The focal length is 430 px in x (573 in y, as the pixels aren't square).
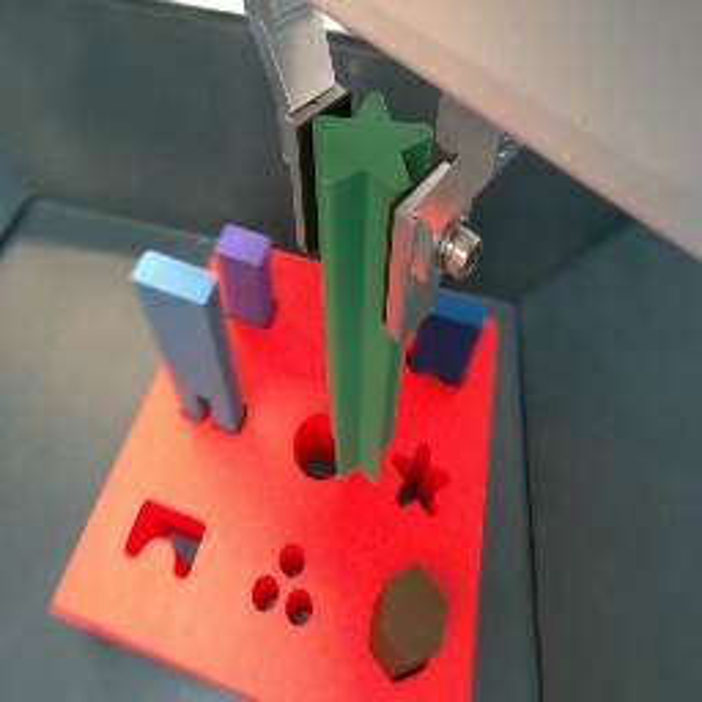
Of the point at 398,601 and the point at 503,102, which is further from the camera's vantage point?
the point at 398,601

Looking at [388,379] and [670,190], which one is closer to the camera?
[670,190]

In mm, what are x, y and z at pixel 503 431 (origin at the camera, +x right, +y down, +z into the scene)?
(131, 50, 349)

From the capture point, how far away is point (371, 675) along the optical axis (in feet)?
0.75

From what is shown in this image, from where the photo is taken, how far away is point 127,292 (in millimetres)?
390

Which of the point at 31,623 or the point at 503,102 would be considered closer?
the point at 503,102

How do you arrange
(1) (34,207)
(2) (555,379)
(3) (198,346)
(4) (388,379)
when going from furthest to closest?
(1) (34,207)
(2) (555,379)
(3) (198,346)
(4) (388,379)

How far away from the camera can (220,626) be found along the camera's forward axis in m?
0.23

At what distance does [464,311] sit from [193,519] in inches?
7.66

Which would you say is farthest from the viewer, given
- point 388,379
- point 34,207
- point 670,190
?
point 34,207

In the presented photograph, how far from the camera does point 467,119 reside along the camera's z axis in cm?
9.7

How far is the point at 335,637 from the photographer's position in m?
0.23

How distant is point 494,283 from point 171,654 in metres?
0.34

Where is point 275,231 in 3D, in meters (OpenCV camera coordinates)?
(-0.065, -0.086, 0.411)

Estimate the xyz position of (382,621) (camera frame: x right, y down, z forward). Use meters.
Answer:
(0.018, 0.092, 0.193)

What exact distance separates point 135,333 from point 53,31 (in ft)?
0.61

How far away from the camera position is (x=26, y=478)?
0.31 m

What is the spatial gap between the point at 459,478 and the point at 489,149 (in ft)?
0.69

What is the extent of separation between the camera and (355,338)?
0.552ft

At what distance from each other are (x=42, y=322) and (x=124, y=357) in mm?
83

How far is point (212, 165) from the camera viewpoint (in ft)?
1.25

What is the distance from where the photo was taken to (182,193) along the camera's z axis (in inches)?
15.80
